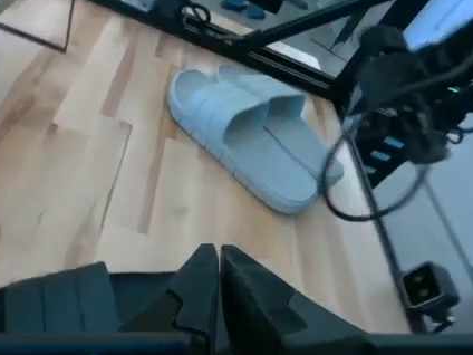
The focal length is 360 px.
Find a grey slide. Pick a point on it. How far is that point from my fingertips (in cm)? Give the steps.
Where the fingertips would meet: pixel (219, 259), depth ≈ 11.0 cm
Grey slide: pixel (219, 113), depth ≈ 46.9 cm
Ahead = object depth - fingertip depth = 46.9 - 11.0 = 35.9 cm
Right of the fingertips ≈ 3.3 cm
Down from the fingertips ≈ -12.7 cm
Straight-line distance = √(ahead² + right² + down²) = √(35.9² + 3.3² + (-12.7)²) = 38.2 cm
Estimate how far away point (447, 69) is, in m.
0.377
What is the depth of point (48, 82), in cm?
46.0
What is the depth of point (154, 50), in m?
0.612
